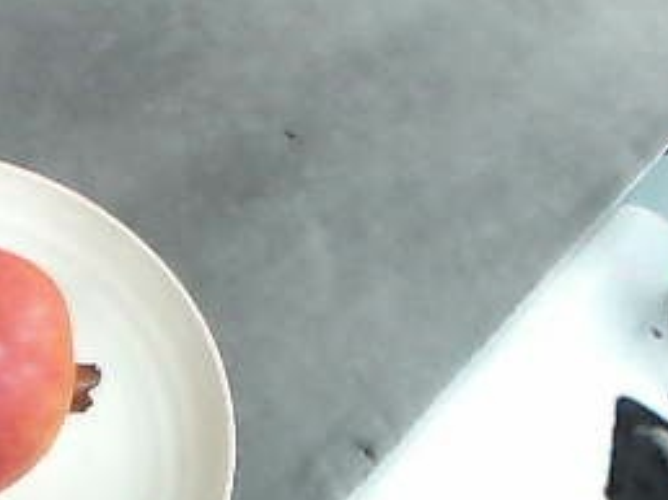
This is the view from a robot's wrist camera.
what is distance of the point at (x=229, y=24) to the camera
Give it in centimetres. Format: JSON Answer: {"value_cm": 57.6}
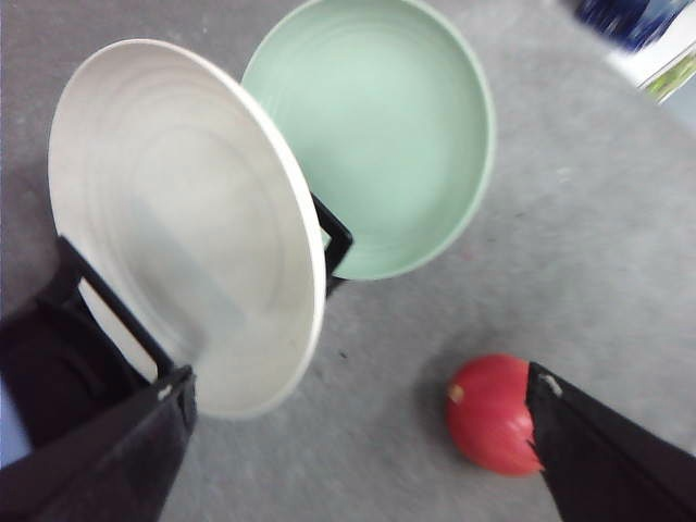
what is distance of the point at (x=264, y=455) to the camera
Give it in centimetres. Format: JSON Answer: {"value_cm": 32.9}
